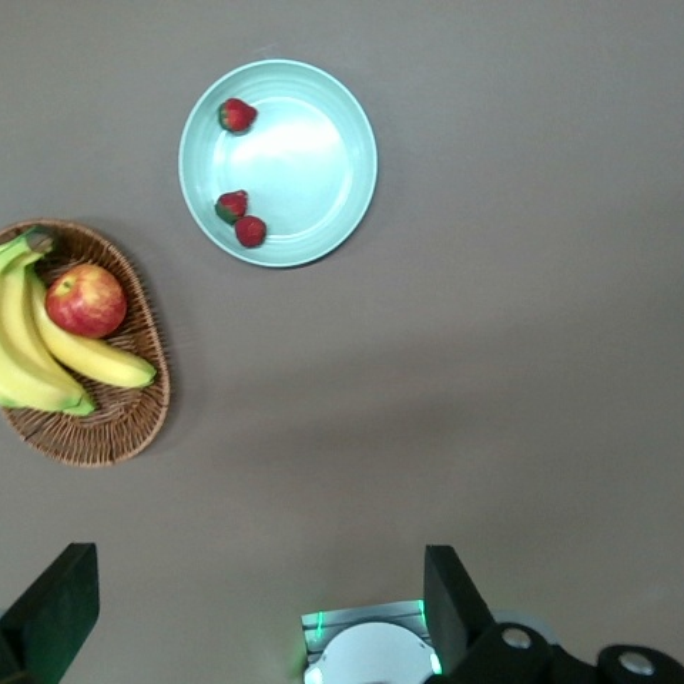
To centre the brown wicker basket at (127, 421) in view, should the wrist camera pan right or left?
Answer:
Left.
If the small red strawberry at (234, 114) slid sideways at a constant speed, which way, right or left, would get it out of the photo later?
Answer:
Right.
